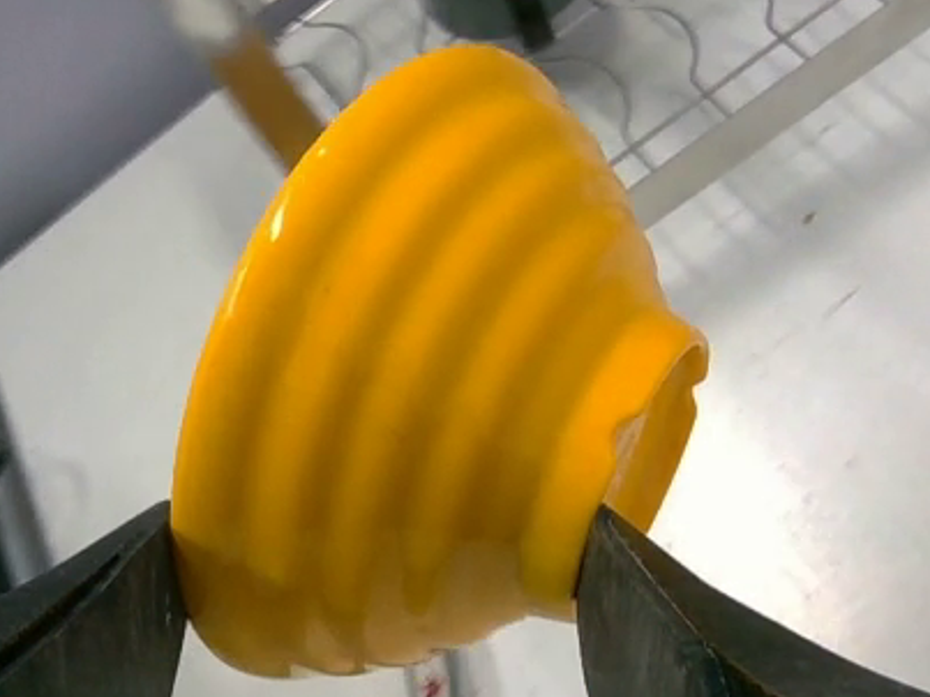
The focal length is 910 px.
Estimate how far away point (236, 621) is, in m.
0.135
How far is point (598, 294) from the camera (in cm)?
14.0
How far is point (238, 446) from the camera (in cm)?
12.1
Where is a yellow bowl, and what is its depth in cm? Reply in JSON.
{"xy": [448, 361], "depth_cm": 12.7}
